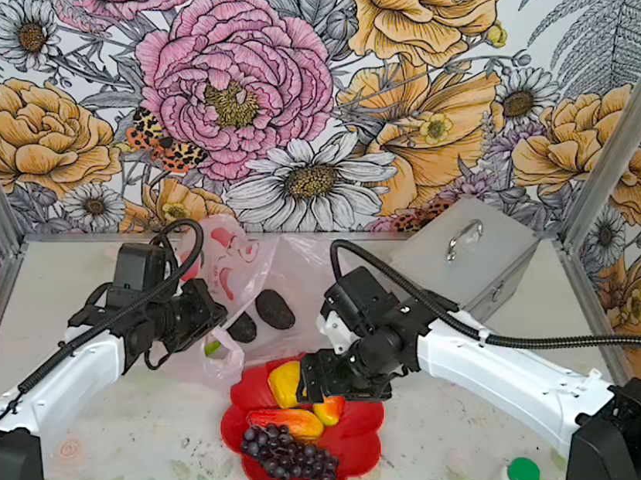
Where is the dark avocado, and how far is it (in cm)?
(270, 304), 108.5 cm
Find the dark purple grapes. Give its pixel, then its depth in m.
(281, 455), 0.873 m
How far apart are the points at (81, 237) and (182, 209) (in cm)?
24.2
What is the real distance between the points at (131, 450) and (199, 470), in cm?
11.8
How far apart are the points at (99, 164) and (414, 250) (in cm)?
62.7
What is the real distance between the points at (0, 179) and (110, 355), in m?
0.726
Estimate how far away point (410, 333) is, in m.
0.616
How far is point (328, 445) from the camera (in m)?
0.912
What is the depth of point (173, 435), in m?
0.952
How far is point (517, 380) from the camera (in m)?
0.537
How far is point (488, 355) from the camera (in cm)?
56.5
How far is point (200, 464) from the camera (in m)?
0.922
